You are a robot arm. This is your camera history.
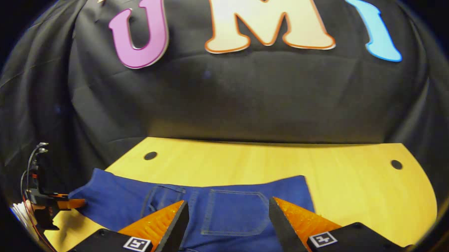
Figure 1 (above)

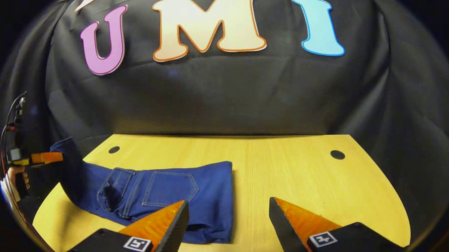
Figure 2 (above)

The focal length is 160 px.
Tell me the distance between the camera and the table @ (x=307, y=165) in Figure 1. approximately 40.2 centimeters
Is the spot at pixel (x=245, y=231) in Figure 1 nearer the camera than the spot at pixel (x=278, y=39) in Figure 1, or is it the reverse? the spot at pixel (x=245, y=231) in Figure 1
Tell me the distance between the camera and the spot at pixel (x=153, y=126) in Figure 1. approximately 59.3 centimeters
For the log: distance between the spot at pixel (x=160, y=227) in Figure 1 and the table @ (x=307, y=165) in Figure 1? approximately 43.0 centimeters
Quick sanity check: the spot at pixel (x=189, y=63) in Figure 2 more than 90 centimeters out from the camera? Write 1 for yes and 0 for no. 0
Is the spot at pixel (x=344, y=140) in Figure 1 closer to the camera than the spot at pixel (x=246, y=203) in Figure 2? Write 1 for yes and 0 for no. 0
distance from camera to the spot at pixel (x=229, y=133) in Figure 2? approximately 60.8 centimeters
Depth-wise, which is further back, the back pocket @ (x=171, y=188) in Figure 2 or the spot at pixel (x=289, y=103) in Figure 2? the spot at pixel (x=289, y=103) in Figure 2
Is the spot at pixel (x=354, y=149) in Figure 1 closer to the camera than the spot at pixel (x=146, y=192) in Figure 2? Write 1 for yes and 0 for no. 0
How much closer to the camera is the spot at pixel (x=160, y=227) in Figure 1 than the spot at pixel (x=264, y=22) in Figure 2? 30.5 centimeters
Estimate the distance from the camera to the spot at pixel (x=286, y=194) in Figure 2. approximately 33.8 centimeters
